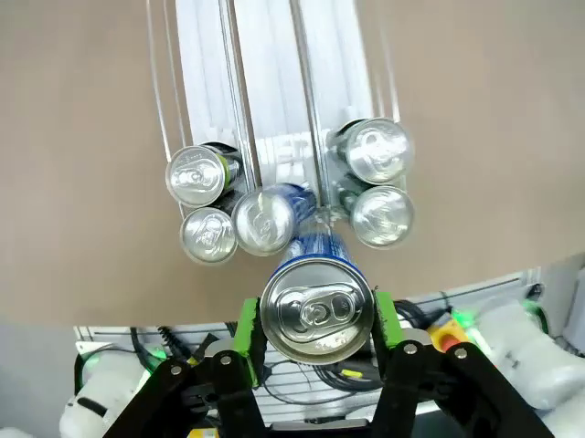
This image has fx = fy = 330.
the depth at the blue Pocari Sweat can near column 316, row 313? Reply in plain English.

About 13.1 cm.

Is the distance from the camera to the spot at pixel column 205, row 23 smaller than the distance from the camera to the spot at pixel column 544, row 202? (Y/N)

Y

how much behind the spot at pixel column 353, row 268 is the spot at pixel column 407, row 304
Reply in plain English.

By about 45.5 cm.

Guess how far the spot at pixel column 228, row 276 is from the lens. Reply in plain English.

42.2 cm from the camera.

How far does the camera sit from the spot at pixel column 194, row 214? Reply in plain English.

27.4 cm or so.

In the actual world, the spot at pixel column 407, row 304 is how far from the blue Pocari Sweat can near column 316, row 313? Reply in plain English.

Roughly 51.6 cm.

